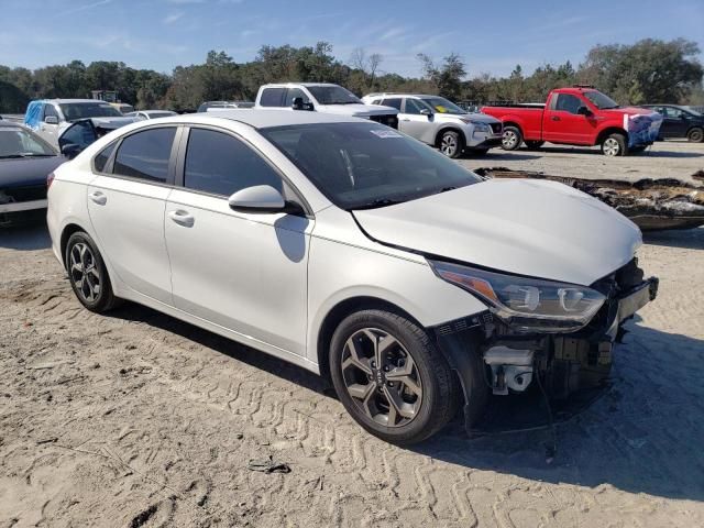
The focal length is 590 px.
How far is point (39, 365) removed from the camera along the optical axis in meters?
4.14

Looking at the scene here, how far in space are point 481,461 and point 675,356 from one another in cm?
195

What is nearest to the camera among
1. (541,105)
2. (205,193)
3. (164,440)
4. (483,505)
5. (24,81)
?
(483,505)

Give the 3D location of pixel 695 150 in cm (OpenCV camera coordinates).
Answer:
(1183, -392, 2028)

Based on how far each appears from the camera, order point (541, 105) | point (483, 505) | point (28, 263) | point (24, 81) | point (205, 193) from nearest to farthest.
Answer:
point (483, 505), point (205, 193), point (28, 263), point (541, 105), point (24, 81)

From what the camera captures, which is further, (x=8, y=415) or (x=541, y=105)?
(x=541, y=105)

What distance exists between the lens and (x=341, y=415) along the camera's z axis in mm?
3467

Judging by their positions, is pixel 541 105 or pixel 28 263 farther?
pixel 541 105

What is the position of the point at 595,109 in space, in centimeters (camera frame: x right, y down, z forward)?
(723, -458, 1748)

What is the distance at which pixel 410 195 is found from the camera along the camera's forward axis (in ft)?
11.7

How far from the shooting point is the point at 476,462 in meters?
3.01

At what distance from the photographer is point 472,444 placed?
3.15 m

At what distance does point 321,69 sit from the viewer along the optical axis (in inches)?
1976

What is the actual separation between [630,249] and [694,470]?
115 centimetres

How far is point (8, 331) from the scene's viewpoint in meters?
4.75

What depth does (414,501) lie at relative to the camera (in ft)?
8.93

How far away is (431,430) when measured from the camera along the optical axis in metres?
2.95

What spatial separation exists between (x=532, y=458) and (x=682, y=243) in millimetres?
5427

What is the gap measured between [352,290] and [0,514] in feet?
6.25

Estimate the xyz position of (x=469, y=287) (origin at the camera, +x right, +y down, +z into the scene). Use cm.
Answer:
(54, 11, 274)

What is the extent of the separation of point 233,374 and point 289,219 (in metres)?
1.27

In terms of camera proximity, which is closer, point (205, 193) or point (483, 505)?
point (483, 505)

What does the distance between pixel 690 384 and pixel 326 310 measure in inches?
94.0
